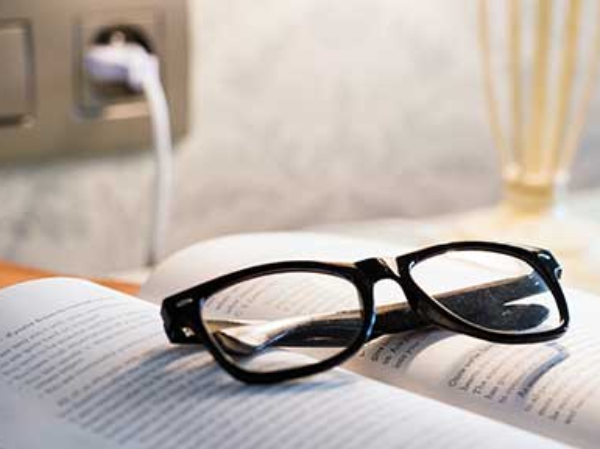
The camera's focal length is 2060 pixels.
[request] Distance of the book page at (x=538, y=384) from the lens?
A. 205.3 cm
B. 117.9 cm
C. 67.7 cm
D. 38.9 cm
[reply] C. 67.7 cm
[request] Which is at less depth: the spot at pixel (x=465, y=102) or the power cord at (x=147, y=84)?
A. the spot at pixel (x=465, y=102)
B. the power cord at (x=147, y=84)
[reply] B. the power cord at (x=147, y=84)
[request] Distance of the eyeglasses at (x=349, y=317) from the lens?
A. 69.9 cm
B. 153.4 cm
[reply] A. 69.9 cm
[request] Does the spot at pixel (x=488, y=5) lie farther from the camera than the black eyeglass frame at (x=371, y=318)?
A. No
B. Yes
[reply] B. Yes
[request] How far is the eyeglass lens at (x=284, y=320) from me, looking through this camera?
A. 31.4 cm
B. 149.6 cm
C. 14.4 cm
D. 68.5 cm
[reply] D. 68.5 cm
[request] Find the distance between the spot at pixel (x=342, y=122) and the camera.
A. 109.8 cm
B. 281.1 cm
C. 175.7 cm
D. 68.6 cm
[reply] A. 109.8 cm
